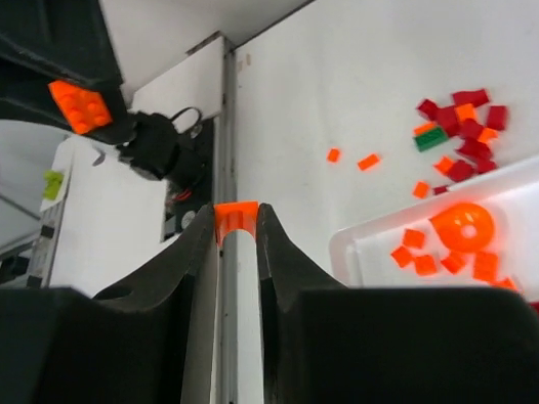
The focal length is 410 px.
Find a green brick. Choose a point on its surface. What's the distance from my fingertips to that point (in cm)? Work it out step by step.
Where the fingertips would meet: at (239, 213), depth: about 14.9 cm
Green brick: at (434, 137), depth: about 42.6 cm
Forward = object depth - fingertip depth = 42.6 - 14.9 = 27.7 cm
Right of the fingertips: about 19.6 cm
Down from the fingertips: about -4.4 cm
Total distance = sqrt(forward^2 + right^2 + down^2) = sqrt(27.7^2 + 19.6^2 + (-4.4)^2) = 34.2 cm
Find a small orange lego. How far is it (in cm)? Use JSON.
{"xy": [414, 237], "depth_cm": 39.1}
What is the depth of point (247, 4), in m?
0.768
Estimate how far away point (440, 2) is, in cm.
50.4
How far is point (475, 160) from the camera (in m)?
0.390
